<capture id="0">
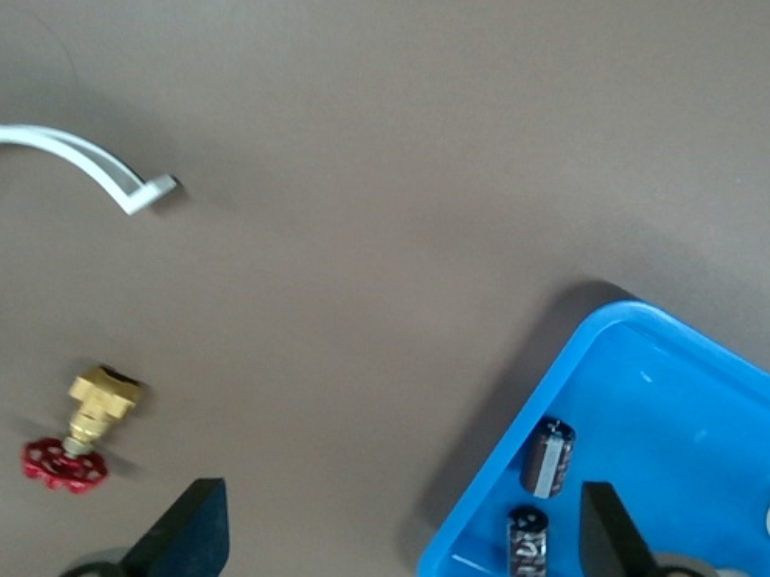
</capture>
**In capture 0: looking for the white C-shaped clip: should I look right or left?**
left

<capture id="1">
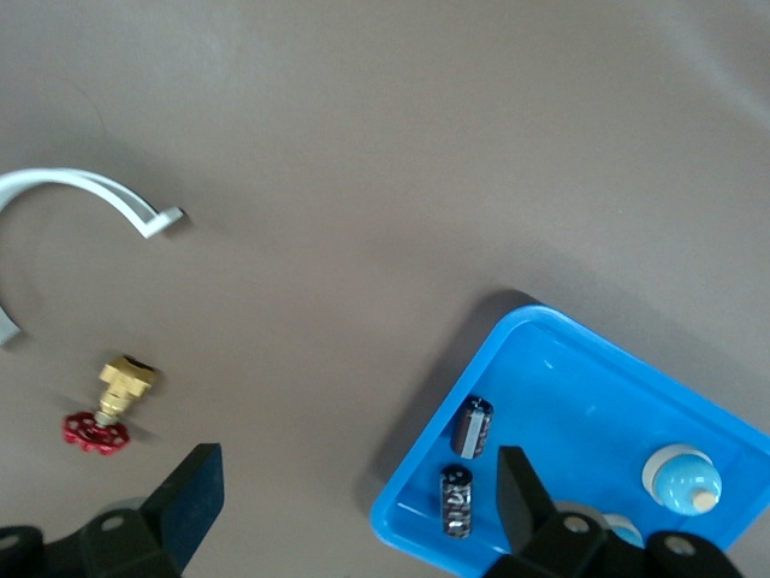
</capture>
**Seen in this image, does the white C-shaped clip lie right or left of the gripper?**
left

